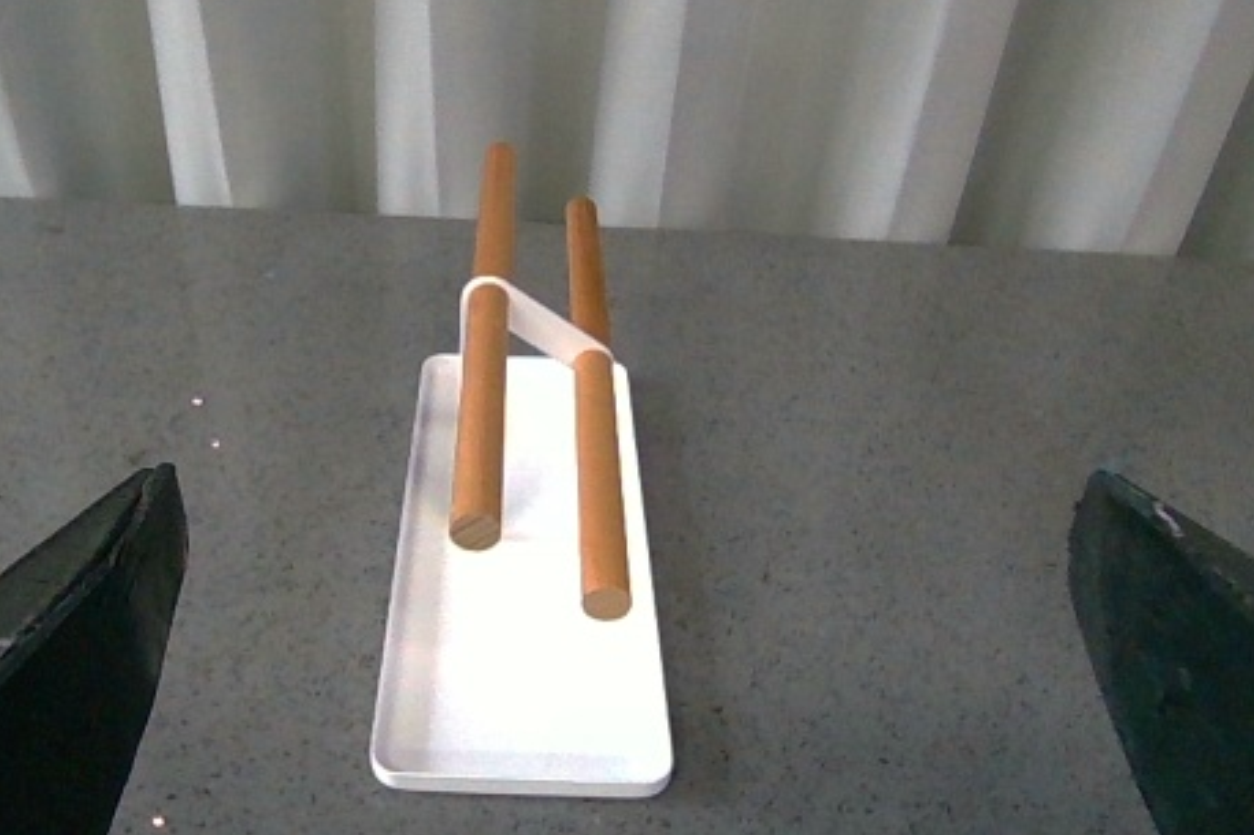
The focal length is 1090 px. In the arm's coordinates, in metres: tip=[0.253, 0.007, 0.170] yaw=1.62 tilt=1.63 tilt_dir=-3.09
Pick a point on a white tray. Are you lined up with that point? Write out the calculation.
White tray: pixel (507, 691)
Going straight down, the gripper lands: below the image
Gap right in the image: about -0.004 m
Gap up in the image: about 0.218 m
Image right, in the arm's axes = (cos(yaw), sin(yaw)) = (cos(1.62), sin(1.62)) = (-0.049, 0.999)
Image up, in the arm's axes = (-sin(yaw), cos(yaw)) = (-0.999, -0.049)
Move = gap right * image right + gap up * image up = -0.004 * (-0.049, 0.999) + 0.218 * (-0.999, -0.049) = (-0.218, -0.015) m
Goal = tip + move = (0.253, 0.007) + (-0.218, -0.015) = (0.035, -0.008) m
Distance to move = sqrt((-0.218)^2 + (-0.015)^2) = 0.219 m
Lined up (within 0.02 m)? 0.219 >= 0.02, so no
